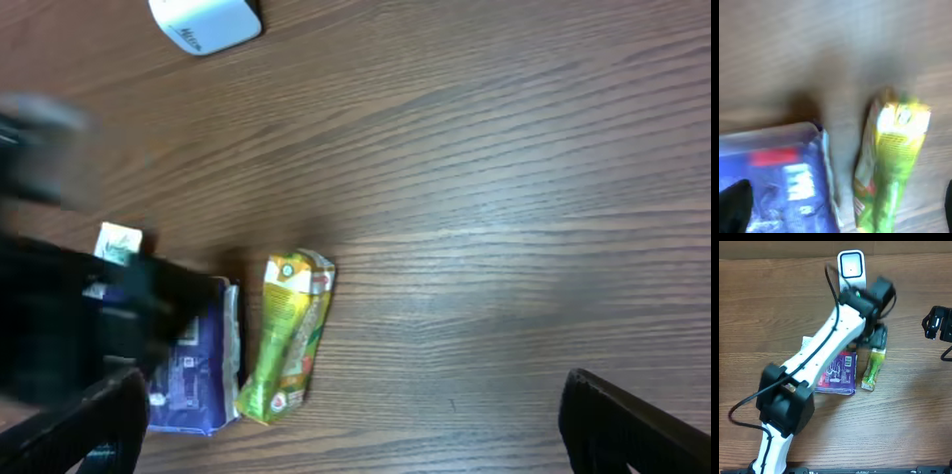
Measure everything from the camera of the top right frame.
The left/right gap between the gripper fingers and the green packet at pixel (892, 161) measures 3.8 cm to the right.
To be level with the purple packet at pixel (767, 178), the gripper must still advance 6.1 cm.
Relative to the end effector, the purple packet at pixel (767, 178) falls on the left.
